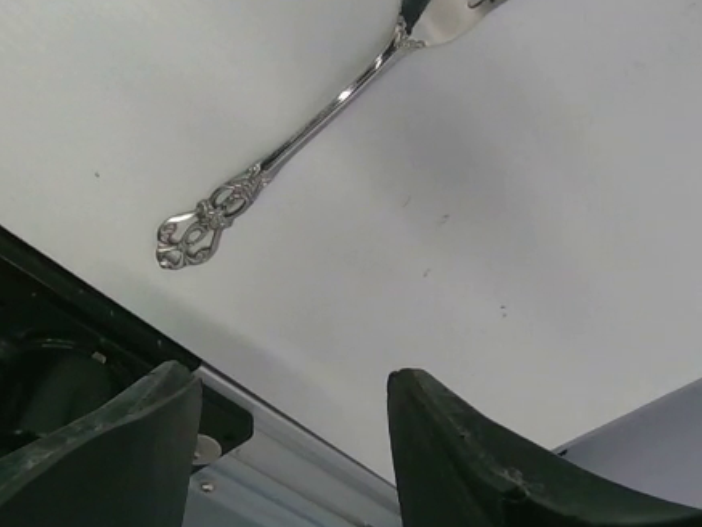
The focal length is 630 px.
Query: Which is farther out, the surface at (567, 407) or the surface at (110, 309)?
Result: surface at (567, 407)
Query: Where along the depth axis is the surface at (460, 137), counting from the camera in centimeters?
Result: 25.2
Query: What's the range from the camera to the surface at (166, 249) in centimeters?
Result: 26.9
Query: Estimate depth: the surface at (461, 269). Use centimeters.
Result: 29.4
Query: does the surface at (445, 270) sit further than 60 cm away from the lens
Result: No
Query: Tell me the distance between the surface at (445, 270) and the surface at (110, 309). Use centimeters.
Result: 16.0
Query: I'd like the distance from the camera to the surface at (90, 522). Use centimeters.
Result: 7.2
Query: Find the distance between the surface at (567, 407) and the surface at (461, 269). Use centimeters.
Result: 12.8
